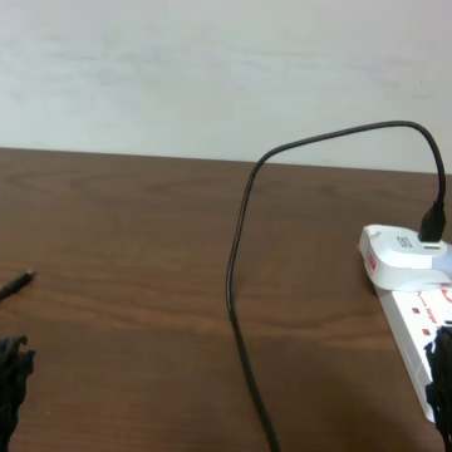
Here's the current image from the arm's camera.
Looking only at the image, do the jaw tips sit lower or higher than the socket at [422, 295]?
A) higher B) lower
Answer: B) lower
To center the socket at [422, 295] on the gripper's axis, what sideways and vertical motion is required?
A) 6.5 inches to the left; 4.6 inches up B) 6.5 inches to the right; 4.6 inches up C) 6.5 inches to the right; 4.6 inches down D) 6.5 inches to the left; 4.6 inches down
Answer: C) 6.5 inches to the right; 4.6 inches down
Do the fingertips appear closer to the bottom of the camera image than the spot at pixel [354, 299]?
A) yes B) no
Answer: A) yes
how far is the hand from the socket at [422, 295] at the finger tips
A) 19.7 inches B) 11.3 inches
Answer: B) 11.3 inches
